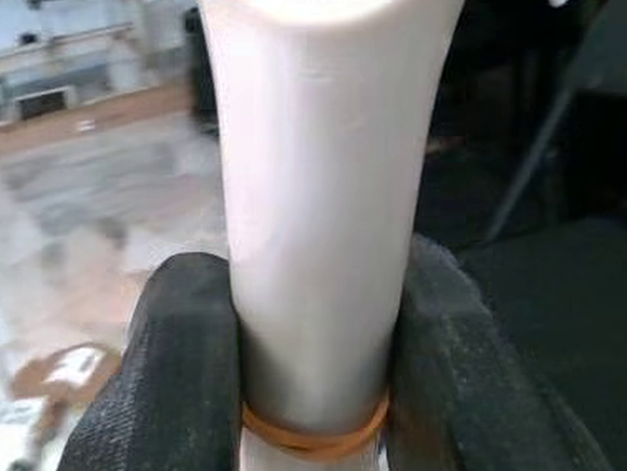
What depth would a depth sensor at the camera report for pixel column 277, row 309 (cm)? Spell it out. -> eight centimetres
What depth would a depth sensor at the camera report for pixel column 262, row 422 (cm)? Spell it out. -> eight centimetres
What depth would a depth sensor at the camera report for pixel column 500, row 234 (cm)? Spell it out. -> eighty-three centimetres
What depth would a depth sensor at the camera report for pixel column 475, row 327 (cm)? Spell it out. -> seven centimetres
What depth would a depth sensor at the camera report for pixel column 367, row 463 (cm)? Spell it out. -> nine centimetres
